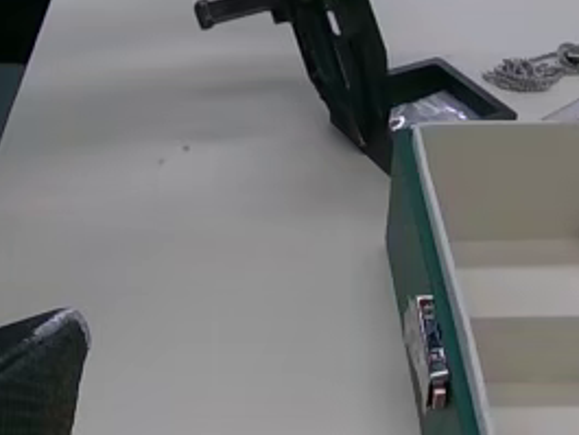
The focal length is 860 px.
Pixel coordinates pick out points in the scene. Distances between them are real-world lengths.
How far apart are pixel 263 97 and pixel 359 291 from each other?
15.8cm

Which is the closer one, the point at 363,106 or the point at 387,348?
the point at 387,348

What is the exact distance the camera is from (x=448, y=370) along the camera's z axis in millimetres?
231

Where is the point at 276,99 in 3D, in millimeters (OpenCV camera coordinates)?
(-7, -61, 457)

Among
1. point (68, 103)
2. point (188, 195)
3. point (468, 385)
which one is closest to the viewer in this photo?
point (468, 385)

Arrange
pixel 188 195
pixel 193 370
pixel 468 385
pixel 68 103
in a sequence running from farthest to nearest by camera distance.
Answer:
pixel 68 103, pixel 188 195, pixel 193 370, pixel 468 385

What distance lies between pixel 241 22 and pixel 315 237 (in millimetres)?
209

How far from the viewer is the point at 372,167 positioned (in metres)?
0.407

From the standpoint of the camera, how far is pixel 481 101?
43.8 cm

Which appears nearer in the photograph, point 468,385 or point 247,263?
point 468,385

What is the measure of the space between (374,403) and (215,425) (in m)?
0.055

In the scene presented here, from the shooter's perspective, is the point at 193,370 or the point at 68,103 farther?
the point at 68,103

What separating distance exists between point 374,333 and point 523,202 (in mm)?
81

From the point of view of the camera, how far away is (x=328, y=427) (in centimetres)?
28.5

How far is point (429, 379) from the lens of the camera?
0.232 m

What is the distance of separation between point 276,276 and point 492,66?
0.216m

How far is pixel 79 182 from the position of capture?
399 mm

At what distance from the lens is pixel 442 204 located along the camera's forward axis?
0.340 meters

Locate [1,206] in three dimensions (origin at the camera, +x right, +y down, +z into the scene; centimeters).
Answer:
(-12.8, -0.4, 38.6)

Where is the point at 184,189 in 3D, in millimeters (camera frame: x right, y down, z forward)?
(-48, -12, 395)

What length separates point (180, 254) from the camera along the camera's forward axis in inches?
14.09

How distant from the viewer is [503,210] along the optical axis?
13.50 inches

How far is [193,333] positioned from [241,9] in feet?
0.610
